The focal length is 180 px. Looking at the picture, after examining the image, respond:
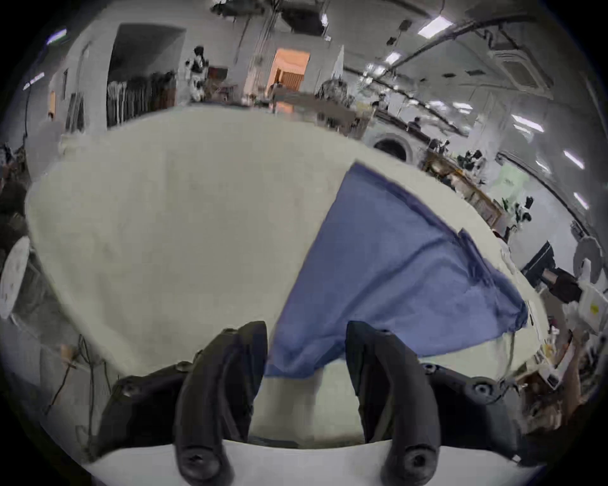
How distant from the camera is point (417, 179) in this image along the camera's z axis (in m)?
0.72

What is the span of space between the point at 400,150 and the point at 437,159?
1.323ft

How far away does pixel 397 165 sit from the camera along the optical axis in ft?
2.59

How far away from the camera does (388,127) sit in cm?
121.2

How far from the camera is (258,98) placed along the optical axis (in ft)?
9.08

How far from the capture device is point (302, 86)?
444.9cm

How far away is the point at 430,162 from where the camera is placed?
1374 mm

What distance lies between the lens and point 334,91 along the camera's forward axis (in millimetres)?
1247

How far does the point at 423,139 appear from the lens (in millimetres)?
1198

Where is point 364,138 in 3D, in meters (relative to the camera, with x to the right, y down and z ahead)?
(0.523, -0.915, 1.335)

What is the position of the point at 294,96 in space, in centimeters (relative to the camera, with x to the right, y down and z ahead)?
(-8.4, -127.1, 122.0)

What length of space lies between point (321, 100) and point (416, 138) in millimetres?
889

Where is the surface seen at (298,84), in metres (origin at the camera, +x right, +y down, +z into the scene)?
(-0.197, -5.237, 4.430)

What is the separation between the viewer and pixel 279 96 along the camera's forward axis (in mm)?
1283
